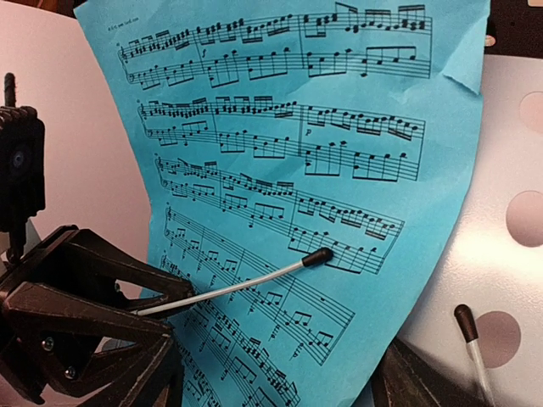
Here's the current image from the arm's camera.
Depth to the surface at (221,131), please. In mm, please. 147
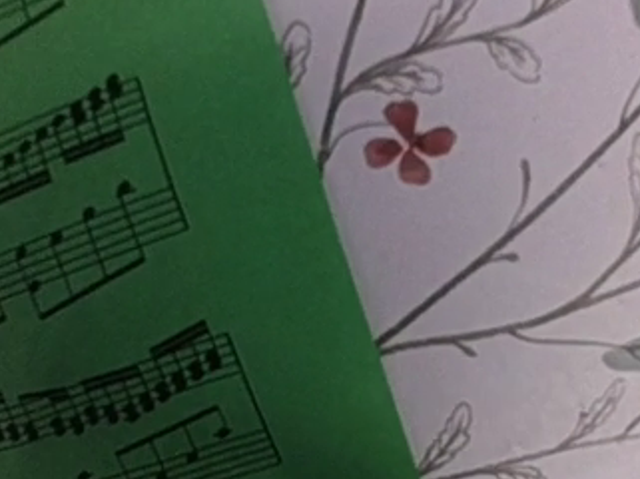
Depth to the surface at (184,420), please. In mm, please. 103
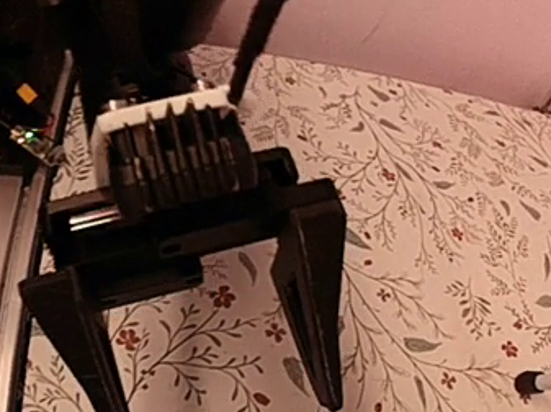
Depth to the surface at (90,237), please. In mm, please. 201
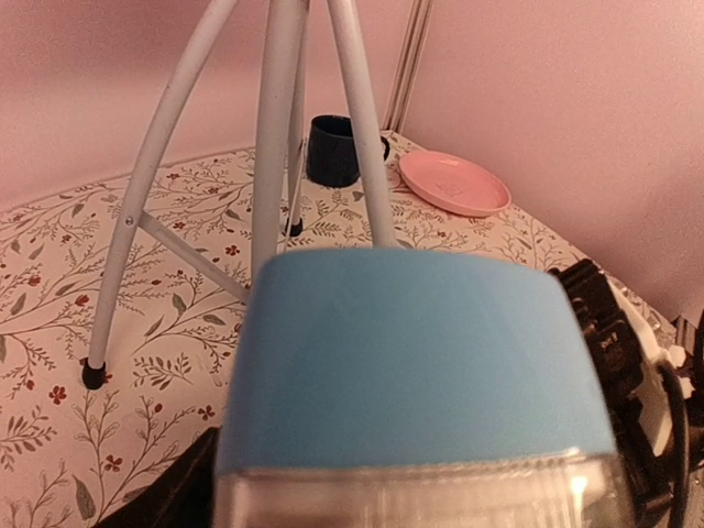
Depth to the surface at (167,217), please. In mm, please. 424
